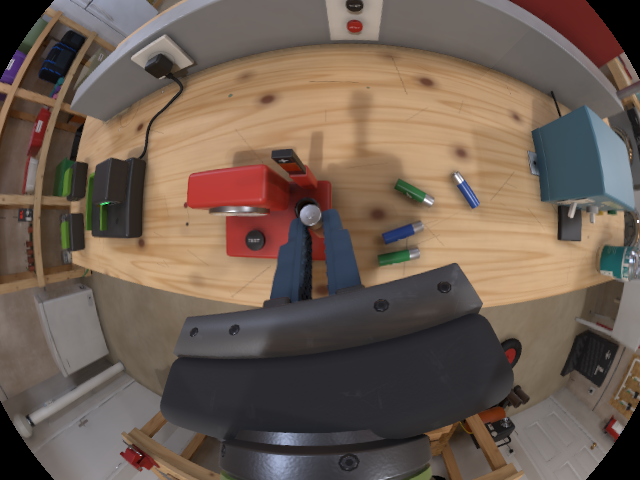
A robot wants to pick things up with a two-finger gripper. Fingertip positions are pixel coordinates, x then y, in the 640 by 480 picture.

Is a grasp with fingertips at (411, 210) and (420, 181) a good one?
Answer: Yes

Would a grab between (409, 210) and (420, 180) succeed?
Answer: Yes

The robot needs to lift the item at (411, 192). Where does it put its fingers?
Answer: [[407, 207], [418, 181]]

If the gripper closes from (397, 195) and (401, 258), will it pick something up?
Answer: No

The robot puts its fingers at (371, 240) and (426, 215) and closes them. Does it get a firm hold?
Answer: Yes

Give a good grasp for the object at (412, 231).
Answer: [[370, 241], [430, 221]]

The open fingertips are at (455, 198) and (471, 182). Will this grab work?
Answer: Yes

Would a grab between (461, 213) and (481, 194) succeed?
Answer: Yes

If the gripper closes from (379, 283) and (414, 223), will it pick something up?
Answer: No

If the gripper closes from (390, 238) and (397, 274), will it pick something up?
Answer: No

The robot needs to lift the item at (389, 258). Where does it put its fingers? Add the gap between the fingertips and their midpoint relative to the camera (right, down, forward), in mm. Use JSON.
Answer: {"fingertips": [[365, 257], [427, 253]], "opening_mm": 78, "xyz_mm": [91, 18, 241]}

